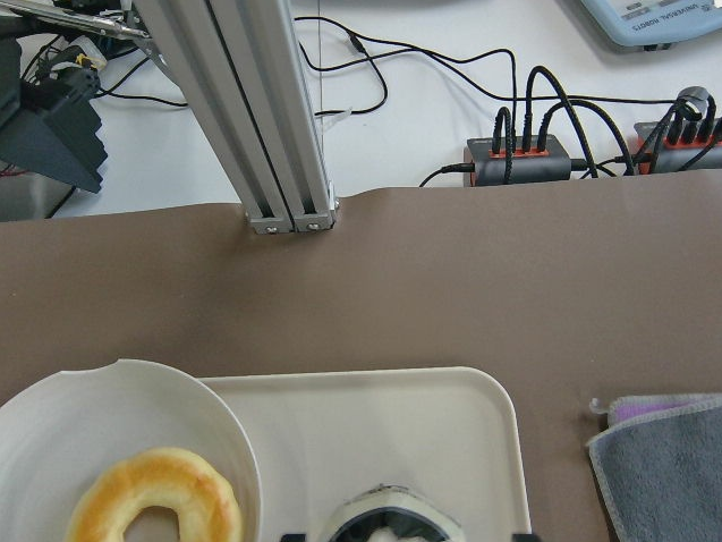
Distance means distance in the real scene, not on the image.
- What is the Euclidean distance between point x=577, y=294 and point x=218, y=137?
- It comes to 27.5 centimeters.
- What distance separates point x=405, y=99 from point x=228, y=257?
- Around 30.0 centimeters, point to point.
- Report the depth value at point x=228, y=257.
- That's 41.6 centimeters.
- Which object lies further away from the lens, point x=321, y=358 or point x=526, y=26?
- My answer is point x=526, y=26.
- So how far away from us is point x=112, y=331 in this picture?
- It's roughly 40.0 centimeters from the lens.
- Work out whether point x=577, y=294 or point x=218, y=137 is the more distant one.
- Point x=577, y=294 is farther.
- How far away does point x=405, y=99 sit from the point where this was shot?
- Point x=405, y=99 sits about 59.5 centimeters away.
